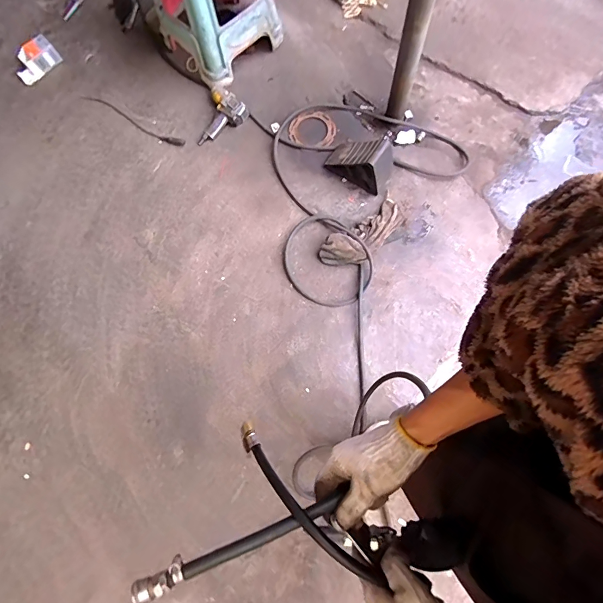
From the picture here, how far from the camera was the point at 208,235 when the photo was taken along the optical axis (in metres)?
1.502

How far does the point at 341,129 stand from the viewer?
159.6 centimetres

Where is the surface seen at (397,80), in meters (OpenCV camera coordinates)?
(0.363, -0.835, 1.464)

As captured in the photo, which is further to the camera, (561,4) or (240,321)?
(561,4)

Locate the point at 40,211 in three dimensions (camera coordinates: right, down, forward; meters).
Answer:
(-1.048, -0.361, 1.551)

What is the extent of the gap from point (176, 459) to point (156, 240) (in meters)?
0.818

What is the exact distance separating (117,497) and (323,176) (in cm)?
137.9

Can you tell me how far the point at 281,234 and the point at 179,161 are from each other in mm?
543

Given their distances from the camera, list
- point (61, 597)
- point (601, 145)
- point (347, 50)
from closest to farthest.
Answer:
point (61, 597) → point (601, 145) → point (347, 50)

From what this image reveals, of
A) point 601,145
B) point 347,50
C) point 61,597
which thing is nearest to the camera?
point 61,597

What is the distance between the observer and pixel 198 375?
1376mm

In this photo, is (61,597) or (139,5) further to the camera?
(139,5)

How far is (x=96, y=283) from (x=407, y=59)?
1397mm

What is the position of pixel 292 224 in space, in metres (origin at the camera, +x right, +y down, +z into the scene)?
(-0.035, -0.298, 1.497)

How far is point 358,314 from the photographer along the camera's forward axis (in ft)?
4.562

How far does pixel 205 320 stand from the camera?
1.417m

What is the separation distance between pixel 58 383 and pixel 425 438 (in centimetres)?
143.4

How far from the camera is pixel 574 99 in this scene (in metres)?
1.618

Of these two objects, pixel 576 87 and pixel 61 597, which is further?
pixel 576 87

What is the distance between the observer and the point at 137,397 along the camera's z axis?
4.509 ft

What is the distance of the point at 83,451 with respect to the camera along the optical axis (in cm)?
133.6

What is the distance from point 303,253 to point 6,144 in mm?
1379

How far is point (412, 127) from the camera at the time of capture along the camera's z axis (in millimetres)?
1622
